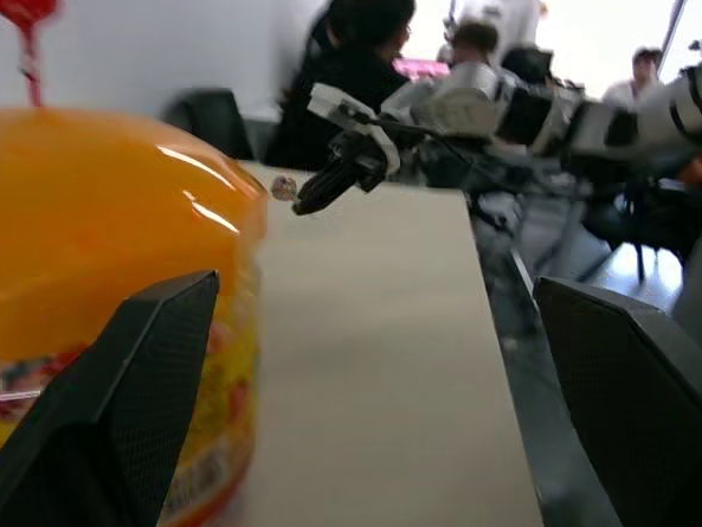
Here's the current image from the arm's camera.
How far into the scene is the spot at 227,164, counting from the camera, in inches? 8 inches or so.
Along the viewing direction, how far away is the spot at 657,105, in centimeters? Depth: 39 centimeters.
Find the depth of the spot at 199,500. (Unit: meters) Depth: 0.18 meters.
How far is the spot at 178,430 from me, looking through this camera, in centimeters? It's roughly 8 centimeters from the lens.
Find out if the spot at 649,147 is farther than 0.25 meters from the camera yes
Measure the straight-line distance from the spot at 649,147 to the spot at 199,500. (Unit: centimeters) That's roughly 43 centimeters.
